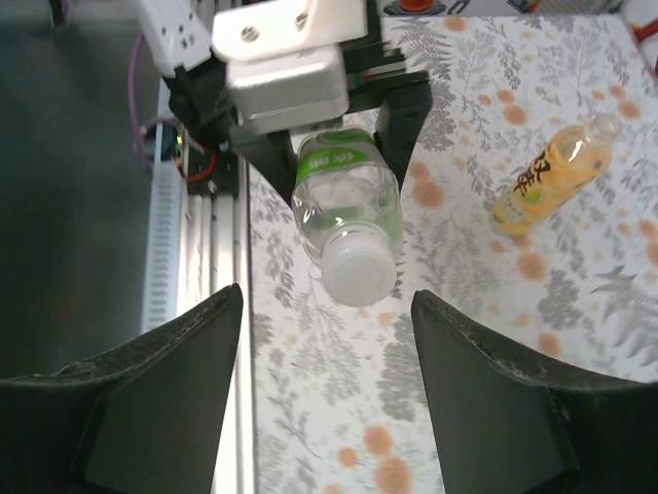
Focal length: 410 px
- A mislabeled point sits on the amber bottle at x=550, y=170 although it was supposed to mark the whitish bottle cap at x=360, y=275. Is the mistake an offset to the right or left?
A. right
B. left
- A.
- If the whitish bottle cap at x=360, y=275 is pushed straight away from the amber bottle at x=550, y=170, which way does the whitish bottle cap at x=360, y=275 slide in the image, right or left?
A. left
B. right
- A.
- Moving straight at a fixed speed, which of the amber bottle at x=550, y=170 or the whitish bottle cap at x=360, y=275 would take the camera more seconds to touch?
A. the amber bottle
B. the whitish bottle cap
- A.
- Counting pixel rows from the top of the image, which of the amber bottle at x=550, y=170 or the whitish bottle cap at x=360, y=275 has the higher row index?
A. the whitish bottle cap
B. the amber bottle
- A.
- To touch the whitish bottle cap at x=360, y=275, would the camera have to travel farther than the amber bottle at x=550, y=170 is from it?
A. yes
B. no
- B.
